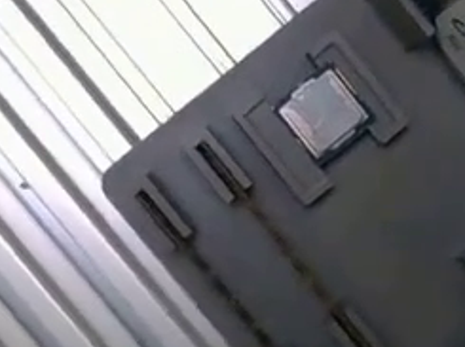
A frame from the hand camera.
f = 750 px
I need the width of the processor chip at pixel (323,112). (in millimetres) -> 34 mm
